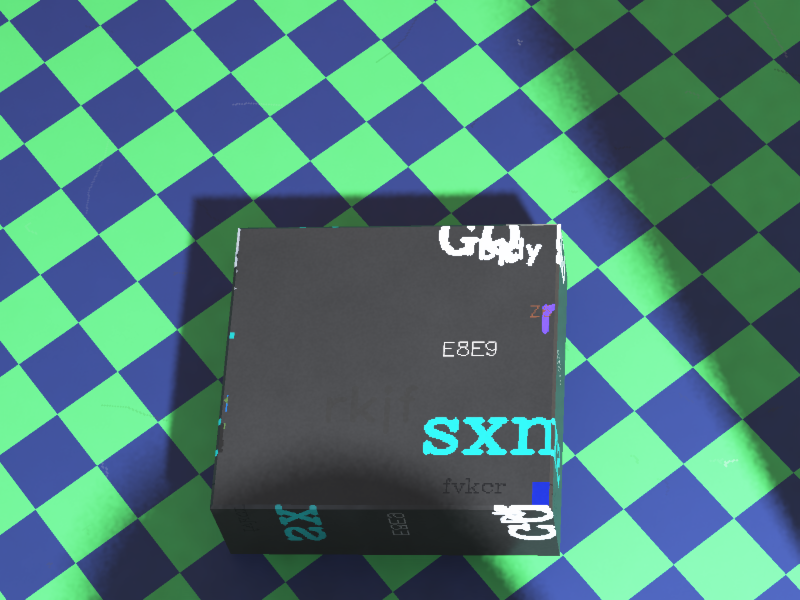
> Give me the depth of point (158, 494). [cm] Leave out the unit.
62.3
> Distance from point (514, 401) to the box at (394, 391) in cm? Leave out the unit.
2.9
> What's the distance to the box at (394, 391) from the camera position in cm? Leave out the unit.
59.6
> From this vantage point, how far off is point (735, 271) in cm? Leave out the unit.
63.3
